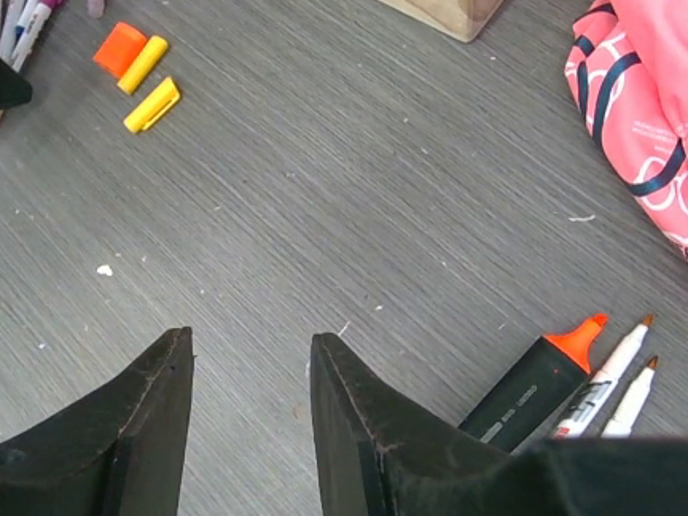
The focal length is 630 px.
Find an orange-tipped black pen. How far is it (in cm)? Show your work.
Pixel: (551, 370)
Endpoints: (519, 359), (562, 401)
Span in pixels = sqrt((562 - 519)**2 + (401 - 359)**2) = 60 px
Real span ~ 2.7 cm
Depth = focal length * real span / span in pixels = 630 * 2.7 / 60 = 28.4 cm
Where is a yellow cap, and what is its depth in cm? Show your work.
Pixel: (163, 96)
Endpoints: (130, 130), (174, 86)
Span in pixels = sqrt((174 - 130)**2 + (130 - 86)**2) = 62 px
Real span ~ 3.9 cm
Depth = focal length * real span / span in pixels = 630 * 3.9 / 62 = 39.6 cm
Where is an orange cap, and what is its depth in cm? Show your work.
Pixel: (128, 40)
Endpoints: (105, 68), (135, 29)
Span in pixels = sqrt((135 - 105)**2 + (68 - 29)**2) = 49 px
Real span ~ 3.2 cm
Depth = focal length * real span / span in pixels = 630 * 3.2 / 49 = 41.1 cm
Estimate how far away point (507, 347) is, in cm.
31.4
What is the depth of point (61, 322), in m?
0.39
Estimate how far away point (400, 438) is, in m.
0.08
